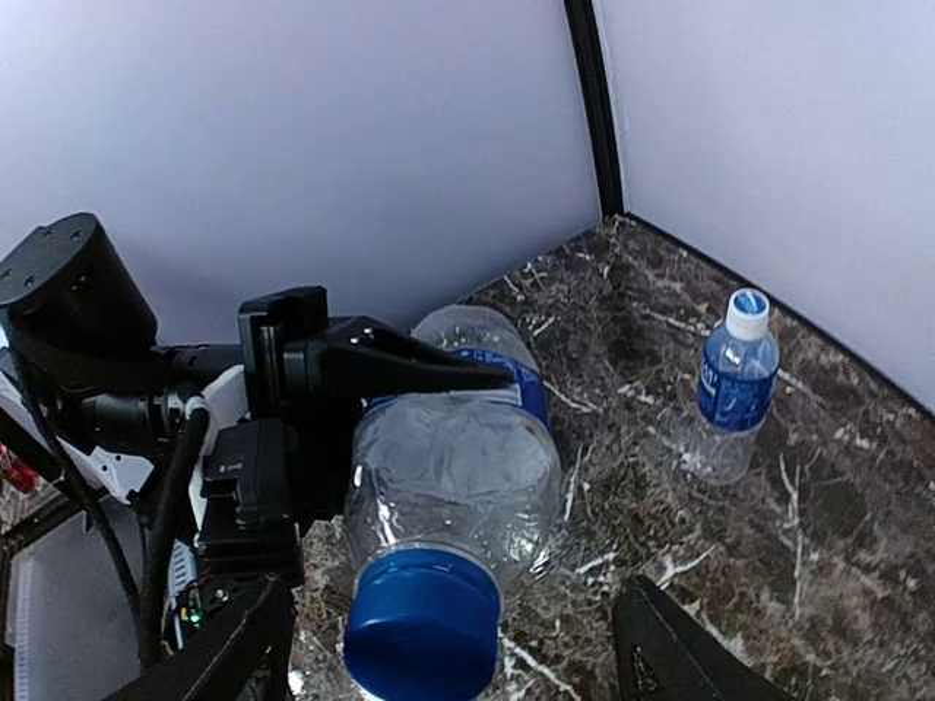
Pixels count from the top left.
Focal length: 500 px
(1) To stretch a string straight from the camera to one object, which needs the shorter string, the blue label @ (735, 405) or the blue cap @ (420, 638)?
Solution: The blue cap
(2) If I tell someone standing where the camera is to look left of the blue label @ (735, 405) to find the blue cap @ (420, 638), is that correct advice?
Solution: Yes
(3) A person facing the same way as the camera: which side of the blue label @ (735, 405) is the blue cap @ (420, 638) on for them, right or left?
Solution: Left
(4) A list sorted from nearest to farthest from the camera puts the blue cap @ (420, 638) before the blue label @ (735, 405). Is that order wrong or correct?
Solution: Correct
